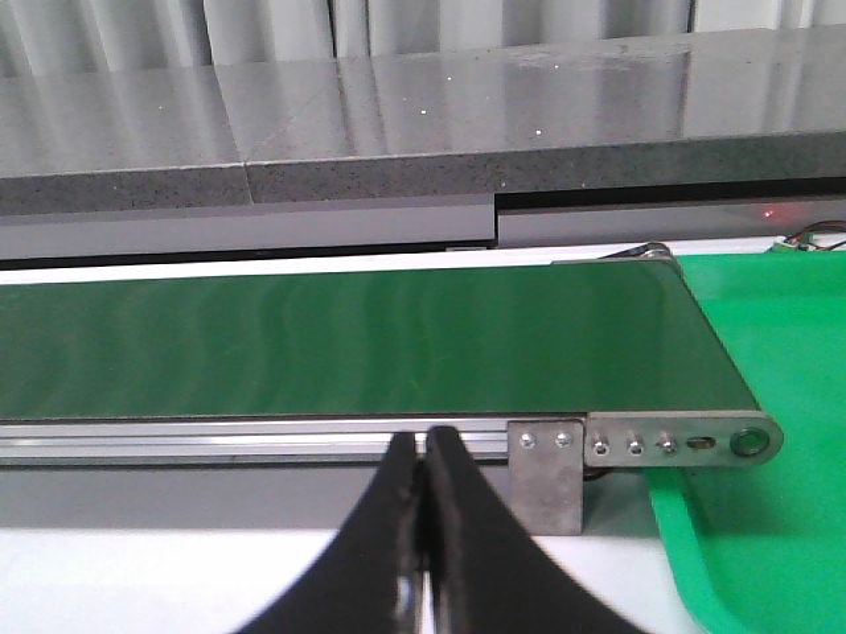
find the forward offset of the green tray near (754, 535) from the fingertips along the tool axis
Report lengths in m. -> 0.149 metres
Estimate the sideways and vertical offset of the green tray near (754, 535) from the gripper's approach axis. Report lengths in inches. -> 5.9 inches to the right and 5.4 inches down
